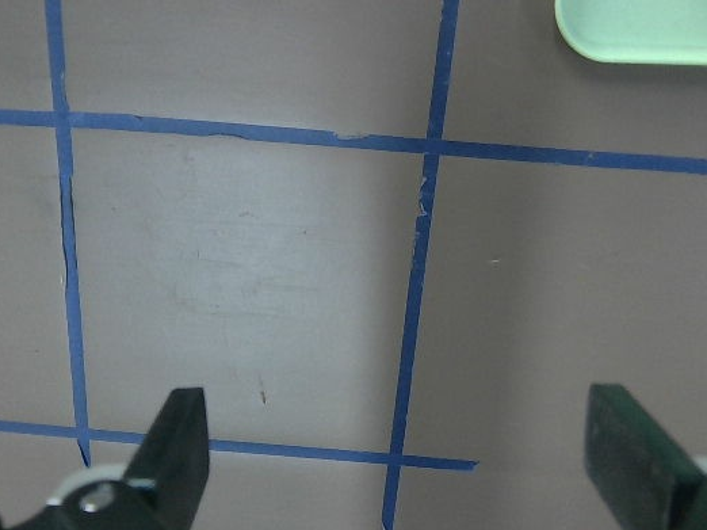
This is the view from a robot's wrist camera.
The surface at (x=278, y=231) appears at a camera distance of 42 centimetres.
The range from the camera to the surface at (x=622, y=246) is 42 centimetres.
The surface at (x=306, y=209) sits 42 centimetres from the camera.
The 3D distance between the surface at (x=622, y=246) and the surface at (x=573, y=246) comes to 3 centimetres.
